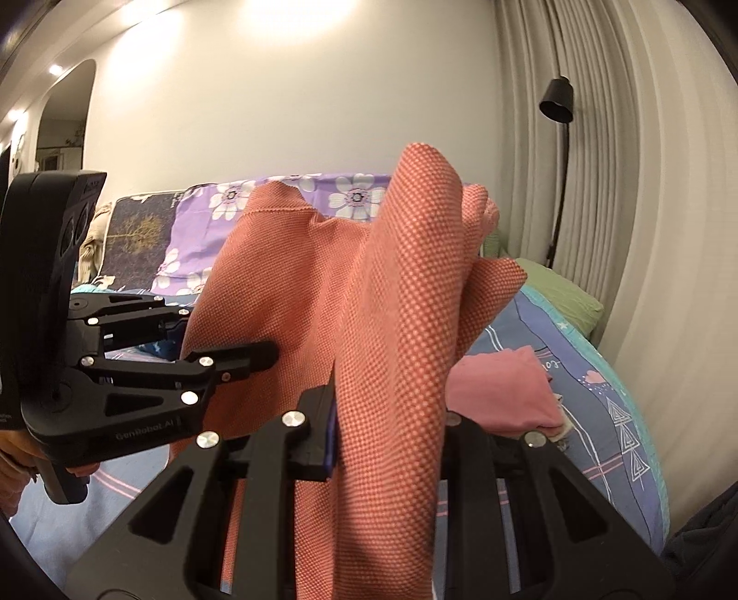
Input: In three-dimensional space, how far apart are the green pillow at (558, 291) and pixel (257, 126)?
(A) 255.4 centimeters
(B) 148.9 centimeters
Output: (B)
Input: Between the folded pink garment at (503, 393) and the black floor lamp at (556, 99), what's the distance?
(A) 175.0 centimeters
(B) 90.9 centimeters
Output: (B)
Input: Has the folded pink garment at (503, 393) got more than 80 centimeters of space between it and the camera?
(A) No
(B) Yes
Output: (A)
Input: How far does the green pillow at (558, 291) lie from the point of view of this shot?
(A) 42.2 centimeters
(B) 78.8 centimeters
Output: (B)
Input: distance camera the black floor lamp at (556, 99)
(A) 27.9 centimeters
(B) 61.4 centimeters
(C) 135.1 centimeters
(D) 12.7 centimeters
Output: (B)
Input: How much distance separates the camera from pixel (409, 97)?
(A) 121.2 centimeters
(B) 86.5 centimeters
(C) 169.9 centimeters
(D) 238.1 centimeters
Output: (A)
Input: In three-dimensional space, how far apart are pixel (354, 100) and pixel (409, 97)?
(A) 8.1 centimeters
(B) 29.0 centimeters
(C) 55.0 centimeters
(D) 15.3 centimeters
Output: (B)
